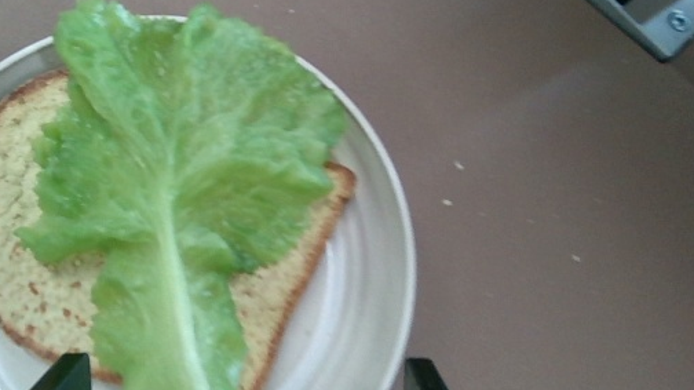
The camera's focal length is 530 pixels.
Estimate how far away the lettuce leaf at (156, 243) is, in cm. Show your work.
True size ~ 14.0 cm
Edge pixels: (121, 374), (219, 13)
Size in pixels = sqrt((219 - 121)**2 + (374 - 13)**2) = 374 px
Distance = focal length * true size / size in pixels = 530 * 14.0 / 374 = 19.8 cm
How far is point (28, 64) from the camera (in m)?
0.216
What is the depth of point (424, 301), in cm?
23.0
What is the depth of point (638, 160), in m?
0.259
